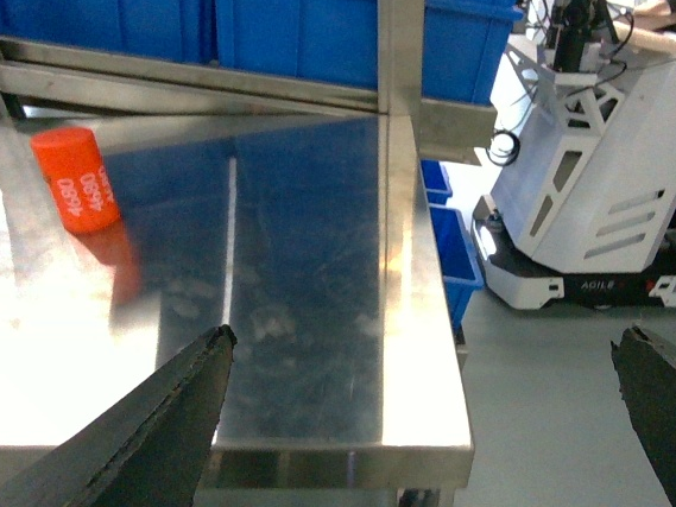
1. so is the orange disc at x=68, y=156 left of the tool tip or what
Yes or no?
Yes
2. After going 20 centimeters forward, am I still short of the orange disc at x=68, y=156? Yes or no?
Yes
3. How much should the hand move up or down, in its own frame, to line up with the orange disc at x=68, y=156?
Down 7.1 centimeters
